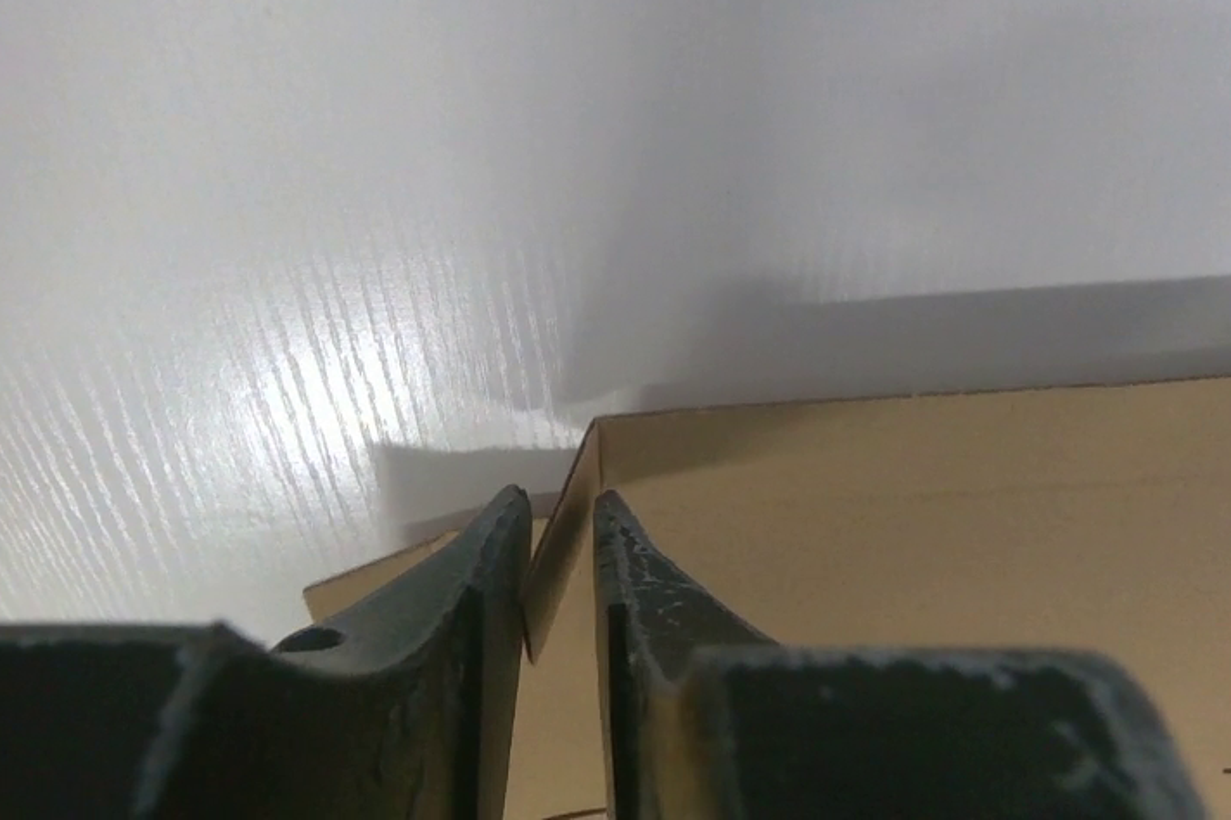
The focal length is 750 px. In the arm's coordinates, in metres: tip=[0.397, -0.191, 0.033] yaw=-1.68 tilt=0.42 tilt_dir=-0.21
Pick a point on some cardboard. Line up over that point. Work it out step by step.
Cardboard: pixel (1095, 518)
Going straight down, the gripper lands at: (560, 442)
Error right in the picture ≈ 0.128 m
Error up in the picture ≈ -0.020 m
Picture right, in the arm's axes = (cos(yaw), sin(yaw)) = (cos(-1.68), sin(-1.68)) = (-0.109, -0.994)
Picture up, in the arm's axes = (-sin(yaw), cos(yaw)) = (0.994, -0.109)
Move = error right · picture right + error up · picture up = 0.128 · (-0.109, -0.994) + (-0.020) · (0.994, -0.109) = (-0.034, -0.125) m
New position = tip + move = (0.397, -0.191) + (-0.034, -0.125) = (0.363, -0.316) m
Length of the move = √((-0.034)² + (-0.125)²) = 0.130 m
Lined up to begin with (within 0.02 m)? 0.130 ≥ 0.02, so no
